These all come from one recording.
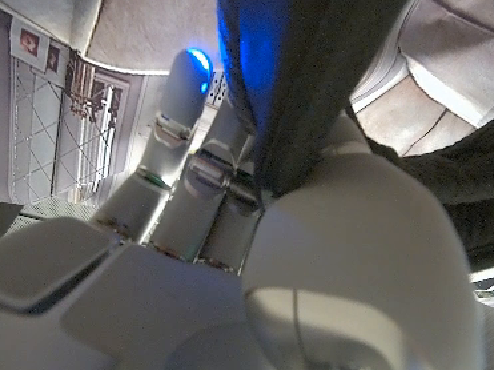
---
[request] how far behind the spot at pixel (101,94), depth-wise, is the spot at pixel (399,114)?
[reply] Roughly 11.0 cm
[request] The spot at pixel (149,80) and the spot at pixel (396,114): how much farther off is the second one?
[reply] Roughly 10.5 cm
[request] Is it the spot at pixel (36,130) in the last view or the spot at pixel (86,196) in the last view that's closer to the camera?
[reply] The spot at pixel (36,130) in the last view
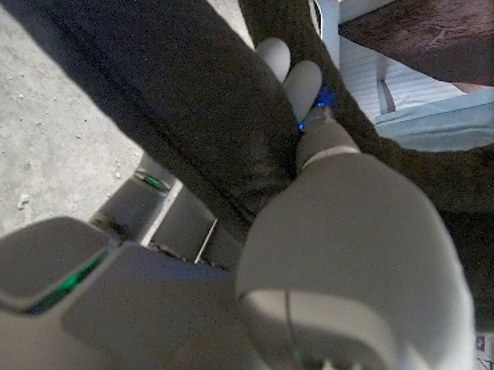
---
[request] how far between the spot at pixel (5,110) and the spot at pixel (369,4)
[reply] Roughly 56.3 cm
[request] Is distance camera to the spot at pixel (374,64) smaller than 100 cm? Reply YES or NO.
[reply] YES
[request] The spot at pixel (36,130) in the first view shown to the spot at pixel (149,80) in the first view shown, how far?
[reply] Roughly 19.8 cm
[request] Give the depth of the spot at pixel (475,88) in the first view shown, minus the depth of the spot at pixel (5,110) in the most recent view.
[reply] 27.9 cm
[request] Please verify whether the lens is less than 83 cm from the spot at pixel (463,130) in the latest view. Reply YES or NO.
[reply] YES
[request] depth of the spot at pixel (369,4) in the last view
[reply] Roughly 53.3 cm
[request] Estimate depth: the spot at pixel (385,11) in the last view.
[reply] Roughly 51.0 cm
